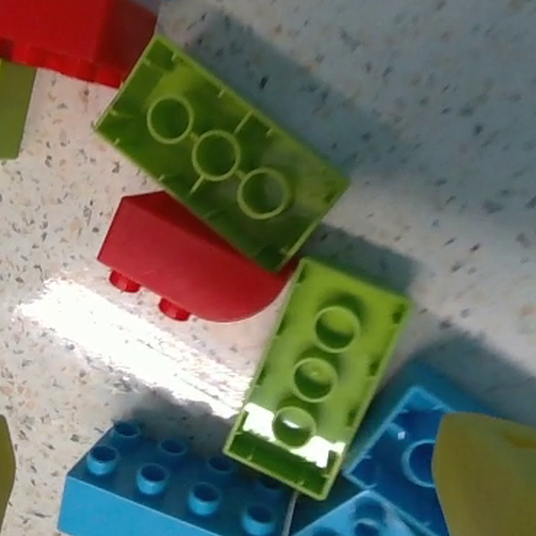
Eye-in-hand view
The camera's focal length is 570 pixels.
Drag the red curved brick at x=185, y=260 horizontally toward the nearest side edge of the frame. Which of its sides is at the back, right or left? right
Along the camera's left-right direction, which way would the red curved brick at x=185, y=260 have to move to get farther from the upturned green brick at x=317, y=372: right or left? left
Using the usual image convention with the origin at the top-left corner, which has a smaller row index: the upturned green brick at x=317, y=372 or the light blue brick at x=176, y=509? the upturned green brick
